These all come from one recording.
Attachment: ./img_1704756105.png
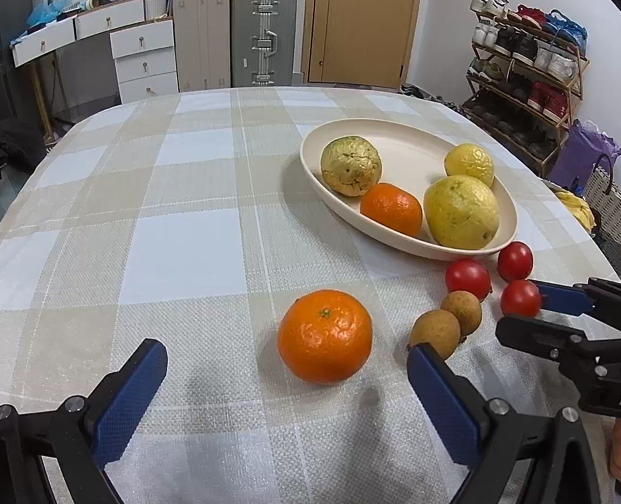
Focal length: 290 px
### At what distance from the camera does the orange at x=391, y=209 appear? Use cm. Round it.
20

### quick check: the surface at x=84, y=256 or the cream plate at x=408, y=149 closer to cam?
surface at x=84, y=256

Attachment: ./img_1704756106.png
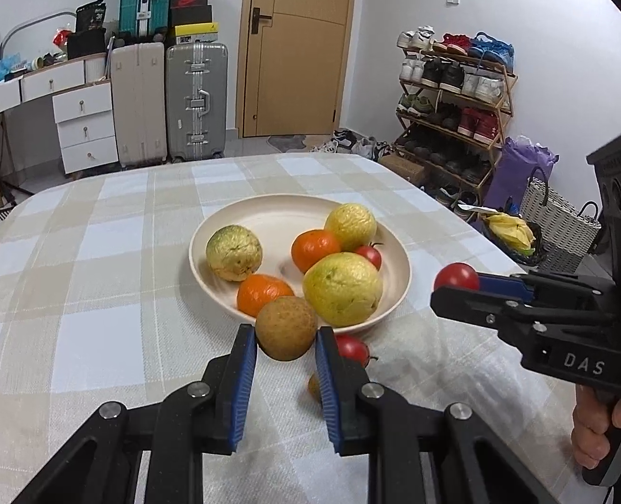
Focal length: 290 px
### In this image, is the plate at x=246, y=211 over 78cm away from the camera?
No

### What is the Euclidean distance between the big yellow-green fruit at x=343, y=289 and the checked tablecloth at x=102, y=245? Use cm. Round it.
30

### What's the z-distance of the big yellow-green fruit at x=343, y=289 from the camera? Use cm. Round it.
22

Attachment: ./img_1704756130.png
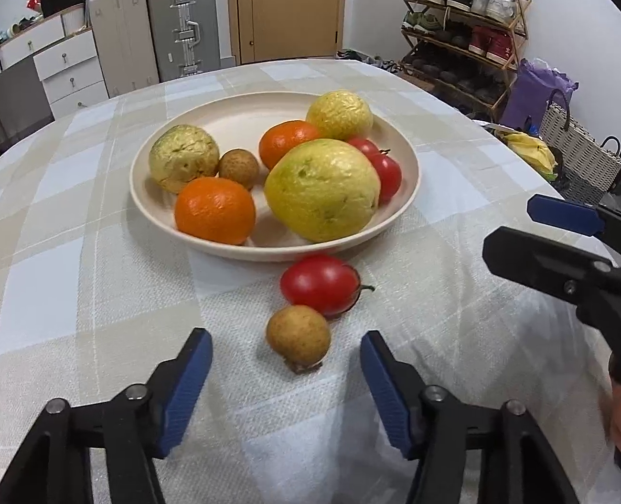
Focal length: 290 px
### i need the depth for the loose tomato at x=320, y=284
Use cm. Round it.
15

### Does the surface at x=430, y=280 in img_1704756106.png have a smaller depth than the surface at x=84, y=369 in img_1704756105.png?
No

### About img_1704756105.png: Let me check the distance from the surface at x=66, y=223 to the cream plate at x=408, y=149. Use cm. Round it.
39

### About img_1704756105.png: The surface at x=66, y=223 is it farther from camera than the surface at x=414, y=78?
No

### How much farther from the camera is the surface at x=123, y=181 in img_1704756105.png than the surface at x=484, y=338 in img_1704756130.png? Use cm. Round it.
10

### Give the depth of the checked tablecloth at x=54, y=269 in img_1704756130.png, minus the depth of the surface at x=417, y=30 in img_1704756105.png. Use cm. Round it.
-195

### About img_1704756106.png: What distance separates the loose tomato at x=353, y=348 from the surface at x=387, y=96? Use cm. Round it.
262

